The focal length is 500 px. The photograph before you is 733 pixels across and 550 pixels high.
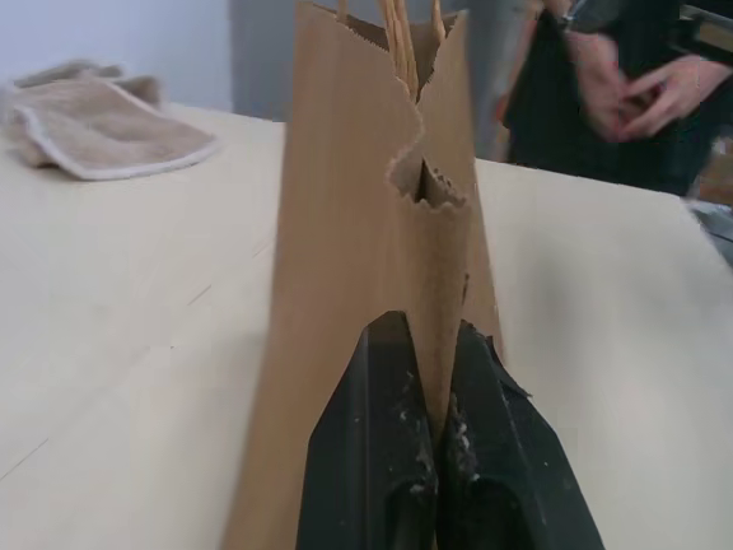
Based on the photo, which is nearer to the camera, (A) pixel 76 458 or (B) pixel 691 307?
(A) pixel 76 458

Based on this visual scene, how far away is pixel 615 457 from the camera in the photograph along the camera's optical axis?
25.0 cm

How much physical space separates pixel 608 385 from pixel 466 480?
280 mm

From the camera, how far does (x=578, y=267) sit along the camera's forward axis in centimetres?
42.5

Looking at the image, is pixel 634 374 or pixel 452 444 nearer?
pixel 452 444

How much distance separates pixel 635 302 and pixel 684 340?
4.8 centimetres

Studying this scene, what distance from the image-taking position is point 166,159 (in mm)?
532

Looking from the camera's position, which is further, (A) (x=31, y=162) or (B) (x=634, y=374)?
(A) (x=31, y=162)

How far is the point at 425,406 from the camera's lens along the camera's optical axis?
0.066 metres

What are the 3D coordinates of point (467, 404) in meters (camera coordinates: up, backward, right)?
(-0.016, -0.063, 0.013)

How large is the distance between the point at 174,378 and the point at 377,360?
0.233 meters

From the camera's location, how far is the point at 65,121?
20.15 inches

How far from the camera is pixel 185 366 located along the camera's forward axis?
282 millimetres

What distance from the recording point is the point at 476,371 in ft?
0.221

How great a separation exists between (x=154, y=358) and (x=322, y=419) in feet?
0.814

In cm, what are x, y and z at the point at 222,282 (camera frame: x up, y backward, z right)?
(-0.5, -36.3, -10.3)

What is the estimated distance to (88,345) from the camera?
0.285 metres

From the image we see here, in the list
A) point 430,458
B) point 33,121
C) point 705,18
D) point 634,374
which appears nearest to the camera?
point 430,458

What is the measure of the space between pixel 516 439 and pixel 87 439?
9.12 inches

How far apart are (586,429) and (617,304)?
15.1 cm

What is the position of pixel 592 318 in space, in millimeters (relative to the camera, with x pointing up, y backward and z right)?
(-32, -361, 164)

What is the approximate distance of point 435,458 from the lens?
64 mm

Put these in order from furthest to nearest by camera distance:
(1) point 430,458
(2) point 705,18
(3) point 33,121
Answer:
(3) point 33,121, (2) point 705,18, (1) point 430,458
